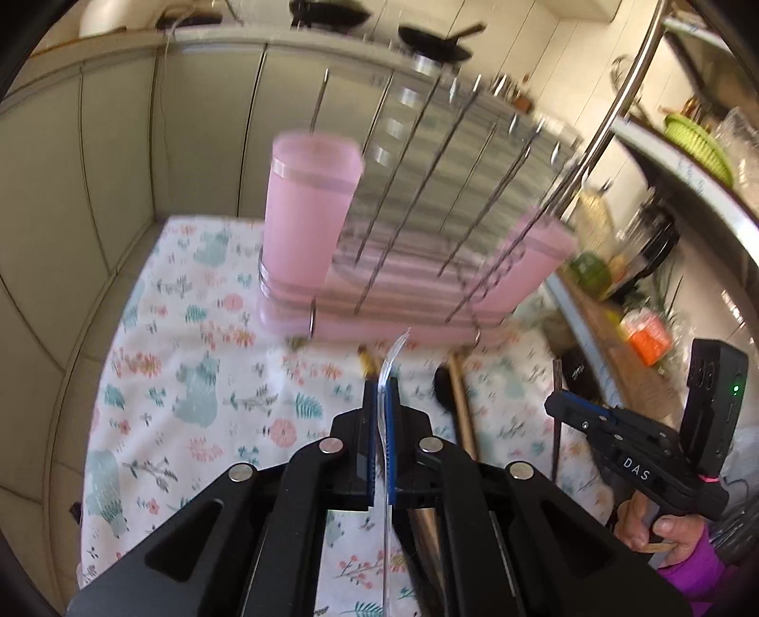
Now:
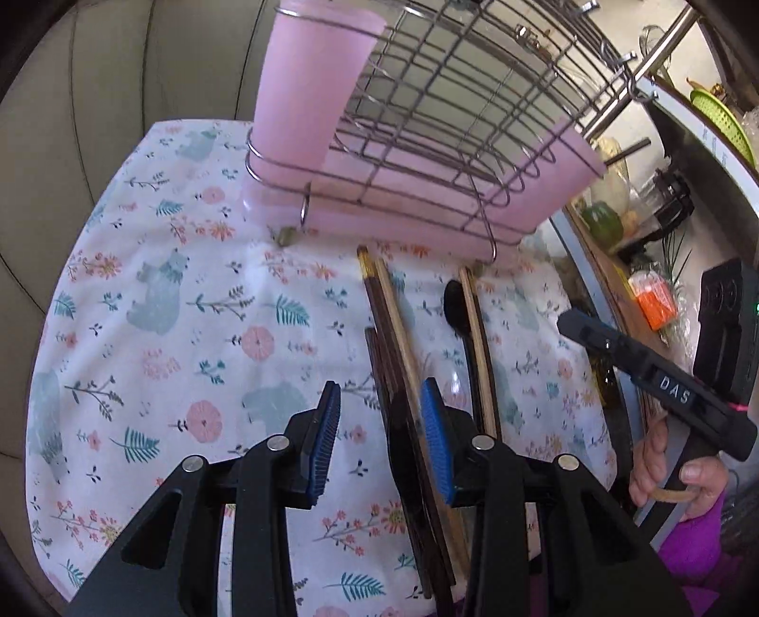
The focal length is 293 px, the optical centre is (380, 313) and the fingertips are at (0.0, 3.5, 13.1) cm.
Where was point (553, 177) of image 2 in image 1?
[522, 269]
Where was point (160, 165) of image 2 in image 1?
[181, 269]
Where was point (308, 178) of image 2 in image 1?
[313, 294]
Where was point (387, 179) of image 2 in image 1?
[380, 288]
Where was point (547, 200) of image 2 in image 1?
[520, 287]
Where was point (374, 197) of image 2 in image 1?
[370, 305]
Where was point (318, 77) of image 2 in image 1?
[314, 221]
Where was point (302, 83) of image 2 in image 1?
[302, 226]
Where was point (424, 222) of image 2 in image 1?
[413, 321]
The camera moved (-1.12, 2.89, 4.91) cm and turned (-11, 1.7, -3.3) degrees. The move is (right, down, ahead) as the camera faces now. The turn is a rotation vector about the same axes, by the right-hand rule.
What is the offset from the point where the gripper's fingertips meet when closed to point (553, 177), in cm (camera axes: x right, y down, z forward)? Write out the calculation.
Match in image 1: (522, 269)
Lens distortion: too large to triangulate
Depth by eye ≈ 19.0 cm
Right of the camera ≈ 14.2 cm
Down from the camera ≈ -11.1 cm
Offset = (right, down, depth) - fingertips = (14.2, -11.1, 19.0) - (0.0, 3.5, 13.1) = (14.2, -14.6, 5.9) cm
Is that point where the fingertips would close? no
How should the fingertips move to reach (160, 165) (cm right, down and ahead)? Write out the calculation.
Match in image 1: (181, 269)
Lens distortion: too large to triangulate
Depth by eye ≈ 18.3 cm
Right of the camera ≈ -19.9 cm
Down from the camera ≈ -13.4 cm
Offset = (right, down, depth) - fingertips = (-19.9, -13.4, 18.3) - (0.0, 3.5, 13.1) = (-19.9, -16.9, 5.2) cm
Is that point where the fingertips would close? no
